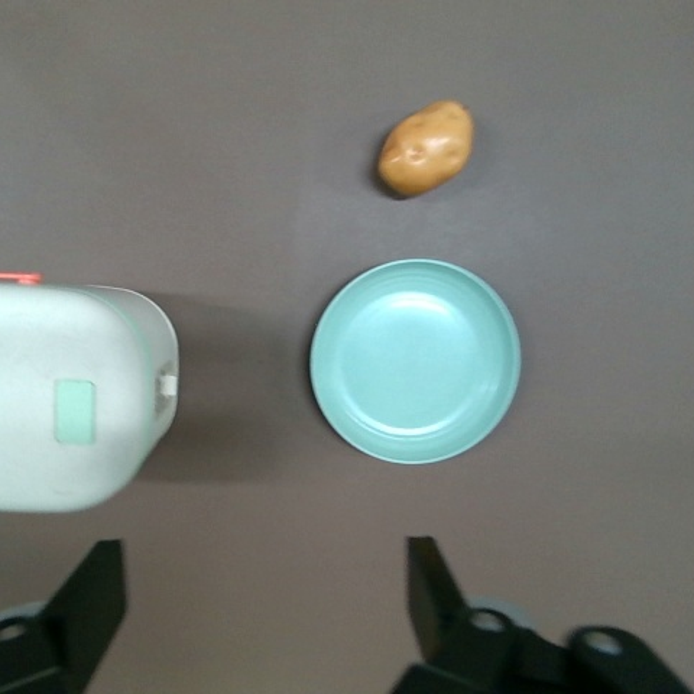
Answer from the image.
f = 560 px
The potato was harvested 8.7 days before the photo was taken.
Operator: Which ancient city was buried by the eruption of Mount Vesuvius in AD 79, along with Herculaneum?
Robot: Pompeii
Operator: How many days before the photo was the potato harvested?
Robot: 8.7 days
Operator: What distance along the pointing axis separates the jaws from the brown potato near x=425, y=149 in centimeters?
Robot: about 34.8 centimetres
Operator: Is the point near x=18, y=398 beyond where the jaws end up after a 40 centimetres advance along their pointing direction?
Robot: no
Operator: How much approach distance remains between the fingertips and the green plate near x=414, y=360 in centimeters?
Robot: about 39.4 centimetres
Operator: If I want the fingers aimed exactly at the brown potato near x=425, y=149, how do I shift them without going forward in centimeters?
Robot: right by 11.1 centimetres, then up by 18.1 centimetres
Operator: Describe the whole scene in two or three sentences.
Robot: A shiny brown potato and a round turquoise plate sit on a plain grey surface. To the left is part of a pale, rounded appliance-like object with a mint-green rectangle on it. Two dark gripper fingers reach in from the bottom of the view.
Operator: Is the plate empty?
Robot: Yes, there is nothing on the plate.
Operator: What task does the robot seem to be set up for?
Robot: It seems to be about to pick up the potato, perhaps to put it on the plate.
